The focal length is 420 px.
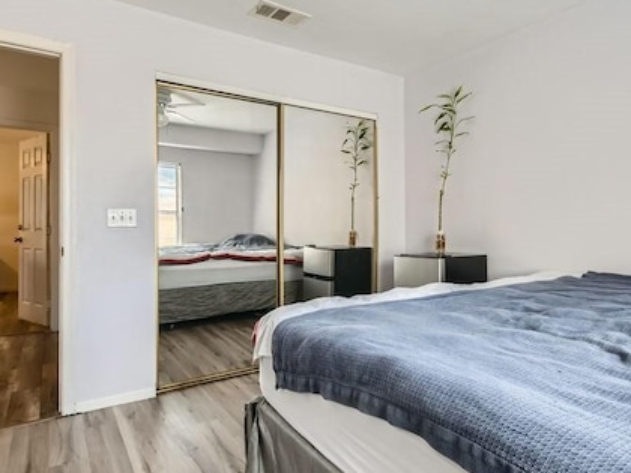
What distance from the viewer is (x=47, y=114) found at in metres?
4.47

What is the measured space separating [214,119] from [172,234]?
2.93ft

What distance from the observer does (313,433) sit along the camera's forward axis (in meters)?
1.26

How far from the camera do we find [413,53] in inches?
130

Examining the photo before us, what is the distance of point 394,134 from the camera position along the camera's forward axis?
12.6 feet

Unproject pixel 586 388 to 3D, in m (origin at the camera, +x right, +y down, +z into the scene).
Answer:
(0.56, 0.31, 0.83)

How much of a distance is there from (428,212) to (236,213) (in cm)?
163

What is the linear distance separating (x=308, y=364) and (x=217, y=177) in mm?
2306

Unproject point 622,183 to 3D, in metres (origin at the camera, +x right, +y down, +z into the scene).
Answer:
(1.75, -0.30, 2.28)

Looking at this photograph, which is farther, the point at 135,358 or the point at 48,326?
the point at 48,326

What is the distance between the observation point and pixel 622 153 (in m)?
2.28

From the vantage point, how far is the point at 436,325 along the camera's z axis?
4.36 feet

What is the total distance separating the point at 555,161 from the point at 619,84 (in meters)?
0.55

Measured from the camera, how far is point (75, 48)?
2.55 m

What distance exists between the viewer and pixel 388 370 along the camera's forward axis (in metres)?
0.96

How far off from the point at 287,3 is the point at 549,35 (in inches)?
67.2

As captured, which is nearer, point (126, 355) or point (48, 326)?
point (126, 355)

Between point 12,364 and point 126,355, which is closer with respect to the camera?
point 126,355

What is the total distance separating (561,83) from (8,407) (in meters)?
3.91

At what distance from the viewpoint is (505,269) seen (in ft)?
9.74

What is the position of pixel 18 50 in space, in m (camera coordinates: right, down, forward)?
(-1.64, -1.04, 2.47)

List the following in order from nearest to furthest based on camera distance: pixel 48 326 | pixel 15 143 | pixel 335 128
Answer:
1. pixel 335 128
2. pixel 48 326
3. pixel 15 143

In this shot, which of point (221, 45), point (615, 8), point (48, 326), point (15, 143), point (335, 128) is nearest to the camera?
point (615, 8)
